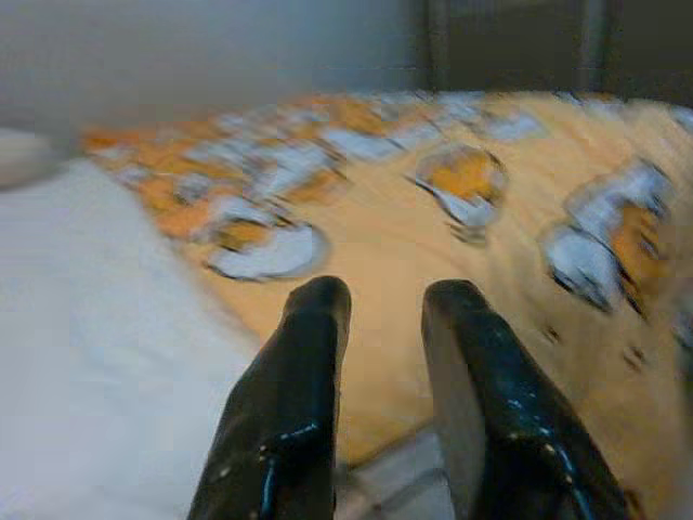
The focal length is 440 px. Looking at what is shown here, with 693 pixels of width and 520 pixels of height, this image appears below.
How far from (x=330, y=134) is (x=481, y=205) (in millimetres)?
475

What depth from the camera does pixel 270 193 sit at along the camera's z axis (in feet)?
2.17

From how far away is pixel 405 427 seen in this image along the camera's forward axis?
355 millimetres

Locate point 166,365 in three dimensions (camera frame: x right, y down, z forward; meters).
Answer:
(-0.157, 0.090, 0.380)

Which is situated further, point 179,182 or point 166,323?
point 179,182

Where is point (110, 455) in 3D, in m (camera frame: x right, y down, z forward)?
(-0.170, 0.139, 0.314)

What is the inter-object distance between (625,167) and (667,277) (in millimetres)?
151

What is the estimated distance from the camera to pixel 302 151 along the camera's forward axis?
837 mm

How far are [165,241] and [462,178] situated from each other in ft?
1.32

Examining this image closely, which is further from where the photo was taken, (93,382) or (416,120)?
(416,120)

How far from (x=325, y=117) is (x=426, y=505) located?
90.0cm

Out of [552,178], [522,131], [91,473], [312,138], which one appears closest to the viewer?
[91,473]

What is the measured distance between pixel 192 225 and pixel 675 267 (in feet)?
2.05

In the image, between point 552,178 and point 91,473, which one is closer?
point 91,473

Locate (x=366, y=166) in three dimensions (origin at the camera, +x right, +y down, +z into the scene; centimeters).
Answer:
(2.8, -14.8, 69.1)

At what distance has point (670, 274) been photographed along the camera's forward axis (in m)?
0.55

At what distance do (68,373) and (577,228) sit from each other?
1.775ft

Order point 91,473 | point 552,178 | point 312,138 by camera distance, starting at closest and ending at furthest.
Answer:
point 91,473 < point 552,178 < point 312,138

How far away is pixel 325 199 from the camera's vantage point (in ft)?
1.96

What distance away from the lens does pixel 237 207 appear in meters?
0.60

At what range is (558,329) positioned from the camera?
45.5 cm

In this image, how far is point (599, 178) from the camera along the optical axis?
22.13 inches

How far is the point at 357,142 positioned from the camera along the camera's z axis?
32.32 inches
